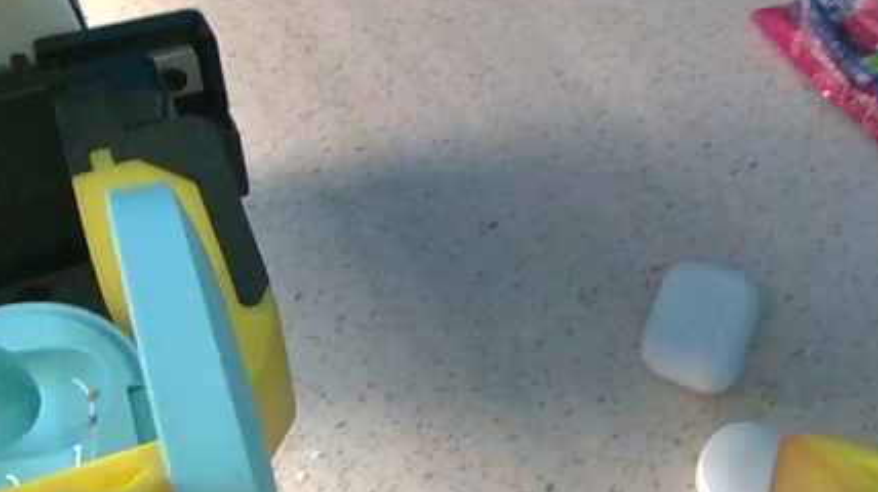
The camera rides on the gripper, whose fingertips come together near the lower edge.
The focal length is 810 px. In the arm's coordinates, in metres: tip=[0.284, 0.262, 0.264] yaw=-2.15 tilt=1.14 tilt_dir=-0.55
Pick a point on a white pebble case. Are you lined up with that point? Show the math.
White pebble case: at (702, 324)
Where the gripper would land if lowered straight down: below the image
Offset right in the image ≈ 0.076 m
Offset up in the image ≈ 0.141 m
Image right, in the arm's axes = (cos(yaw), sin(yaw)) = (cos(-2.15), sin(-2.15)) = (-0.547, -0.837)
Image up, in the arm's axes = (-sin(yaw), cos(yaw)) = (0.837, -0.547)
Move = offset right · image right + offset up · image up = 0.076 · (-0.547, -0.837) + 0.141 · (0.837, -0.547) = (0.076, -0.141) m
Goal = tip + move = (0.284, 0.262) + (0.076, -0.141) = (0.360, 0.121) m
Length of the move = √(0.076² + (-0.141)²) = 0.160 m
Lined up (within 0.02 m)? 0.160 ≥ 0.02, so no
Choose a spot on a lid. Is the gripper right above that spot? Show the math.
Lid: at (200, 423)
Where the gripper would land if lowered straight down: below the image
Offset right in the image ≈ -0.029 m
Offset up in the image ≈ 0.001 m
Image right, in the arm's axes = (cos(yaw), sin(yaw)) = (cos(-2.15), sin(-2.15)) = (-0.547, -0.837)
Image up, in the arm's axes = (-sin(yaw), cos(yaw)) = (0.837, -0.547)
Move = offset right · image right + offset up · image up = -0.029 · (-0.547, -0.837) + 0.001 · (0.837, -0.547) = (0.017, 0.024) m
Goal = tip + move = (0.284, 0.262) + (0.017, 0.024) = (0.301, 0.286) m
Length of the move = √(0.017² + 0.024²) = 0.029 m
Lined up (within 0.02 m)? 0.029 ≥ 0.02, so no
